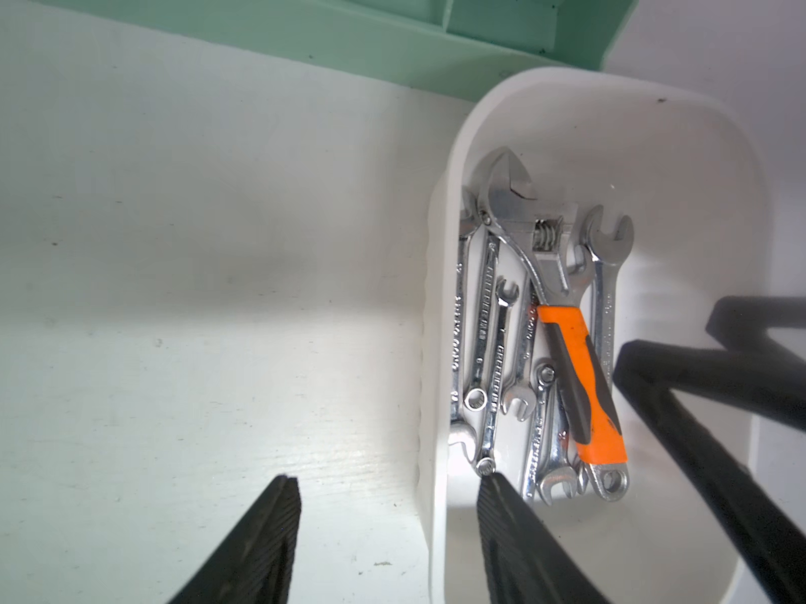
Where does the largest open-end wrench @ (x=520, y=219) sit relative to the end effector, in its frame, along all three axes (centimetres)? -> right 7.7, up 3.5, forward 14.0
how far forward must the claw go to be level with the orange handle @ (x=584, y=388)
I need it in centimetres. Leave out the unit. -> 9.3
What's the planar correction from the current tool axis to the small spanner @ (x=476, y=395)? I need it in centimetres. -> right 5.0, down 5.3
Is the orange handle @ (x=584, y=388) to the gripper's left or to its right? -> right
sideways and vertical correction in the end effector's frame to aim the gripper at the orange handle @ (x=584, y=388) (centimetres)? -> right 11.2, down 4.7
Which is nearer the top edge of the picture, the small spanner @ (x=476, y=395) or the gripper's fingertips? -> the small spanner @ (x=476, y=395)
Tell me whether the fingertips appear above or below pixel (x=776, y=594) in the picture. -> above
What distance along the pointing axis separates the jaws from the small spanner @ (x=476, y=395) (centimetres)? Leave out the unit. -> 9.5
